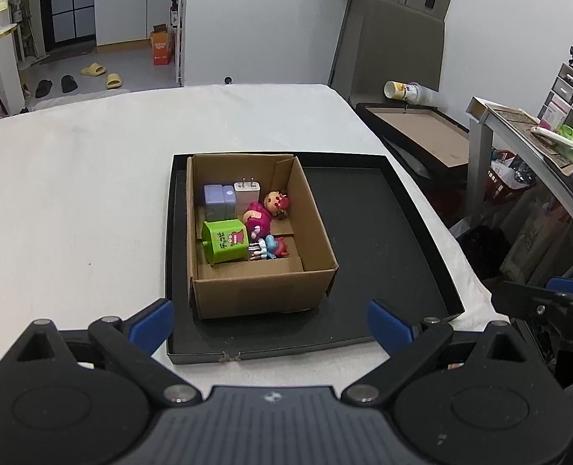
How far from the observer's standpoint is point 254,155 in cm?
43.4

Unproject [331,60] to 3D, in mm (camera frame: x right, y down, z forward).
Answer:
(298, -1089, 1761)

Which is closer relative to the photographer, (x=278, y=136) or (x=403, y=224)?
(x=403, y=224)

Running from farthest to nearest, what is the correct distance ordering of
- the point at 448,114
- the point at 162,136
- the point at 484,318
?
the point at 448,114 > the point at 162,136 > the point at 484,318

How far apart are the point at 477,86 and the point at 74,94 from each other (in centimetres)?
225.1

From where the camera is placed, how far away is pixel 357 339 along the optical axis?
1.188ft

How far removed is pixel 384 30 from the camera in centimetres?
86.8

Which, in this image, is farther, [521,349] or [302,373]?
[302,373]

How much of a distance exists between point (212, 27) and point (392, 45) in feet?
3.38

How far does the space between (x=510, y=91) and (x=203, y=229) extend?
1038 millimetres

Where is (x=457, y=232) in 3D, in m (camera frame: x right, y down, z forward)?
(0.520, 0.003, 0.851)

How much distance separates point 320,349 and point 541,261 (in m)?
0.69

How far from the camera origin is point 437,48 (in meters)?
0.96

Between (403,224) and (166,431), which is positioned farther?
(403,224)

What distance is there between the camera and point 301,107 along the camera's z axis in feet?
2.56

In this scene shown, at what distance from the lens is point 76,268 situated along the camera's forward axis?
1.213 ft

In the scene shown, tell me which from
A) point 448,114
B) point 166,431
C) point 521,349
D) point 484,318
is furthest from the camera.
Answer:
point 448,114

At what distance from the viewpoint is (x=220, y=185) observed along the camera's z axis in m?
0.45

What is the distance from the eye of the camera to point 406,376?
0.07 m

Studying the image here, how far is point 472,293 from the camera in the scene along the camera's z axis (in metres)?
0.46

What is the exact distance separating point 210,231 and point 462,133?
994 mm

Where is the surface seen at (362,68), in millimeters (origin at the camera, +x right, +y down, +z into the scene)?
(260, -547, 928)

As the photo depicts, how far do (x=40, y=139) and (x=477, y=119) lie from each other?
95.2 cm
